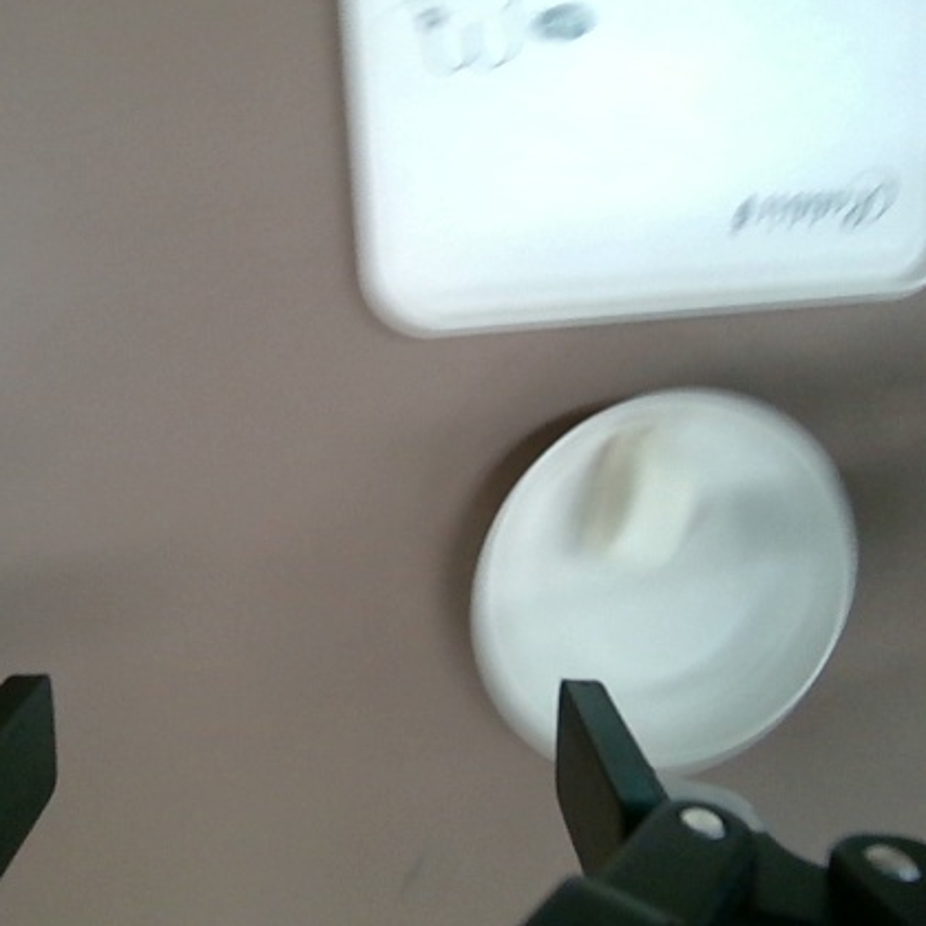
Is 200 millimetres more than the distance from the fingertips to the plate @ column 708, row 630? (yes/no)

No

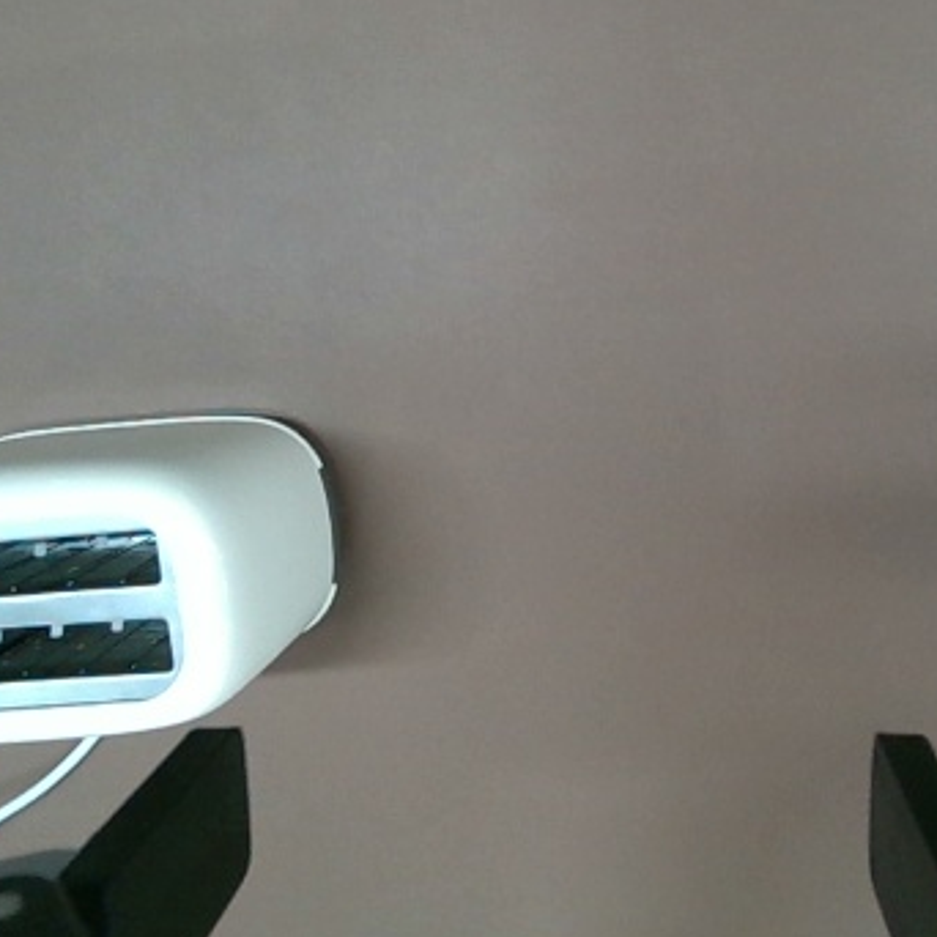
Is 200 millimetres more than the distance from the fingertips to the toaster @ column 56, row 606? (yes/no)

No

